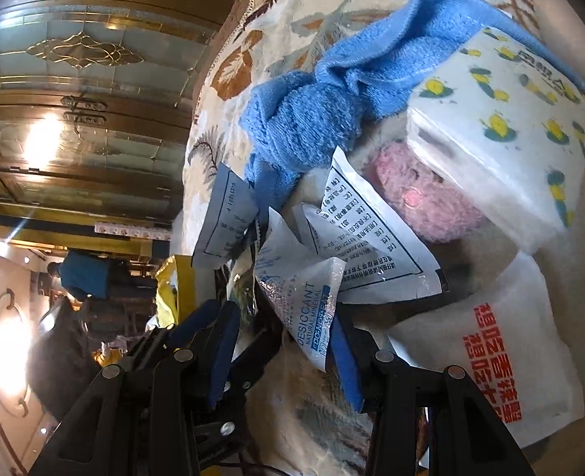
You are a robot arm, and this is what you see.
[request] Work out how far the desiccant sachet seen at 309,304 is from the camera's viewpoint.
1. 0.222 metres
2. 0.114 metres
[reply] 2. 0.114 metres
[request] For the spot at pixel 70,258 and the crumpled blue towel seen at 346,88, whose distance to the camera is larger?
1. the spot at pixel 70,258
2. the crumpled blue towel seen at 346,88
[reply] 1. the spot at pixel 70,258
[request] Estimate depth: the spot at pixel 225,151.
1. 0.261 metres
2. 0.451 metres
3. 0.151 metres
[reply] 1. 0.261 metres
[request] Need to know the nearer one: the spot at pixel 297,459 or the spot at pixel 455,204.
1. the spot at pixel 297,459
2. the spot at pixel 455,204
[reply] 2. the spot at pixel 455,204
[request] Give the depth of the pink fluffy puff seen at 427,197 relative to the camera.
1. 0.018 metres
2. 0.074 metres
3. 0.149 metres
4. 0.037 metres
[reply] 2. 0.074 metres
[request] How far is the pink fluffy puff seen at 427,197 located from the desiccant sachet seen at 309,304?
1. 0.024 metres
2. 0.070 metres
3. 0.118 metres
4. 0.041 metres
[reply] 2. 0.070 metres
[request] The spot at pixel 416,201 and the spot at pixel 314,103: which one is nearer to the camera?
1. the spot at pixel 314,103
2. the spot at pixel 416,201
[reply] 2. the spot at pixel 416,201
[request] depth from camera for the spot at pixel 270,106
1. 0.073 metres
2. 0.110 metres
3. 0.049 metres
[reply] 2. 0.110 metres
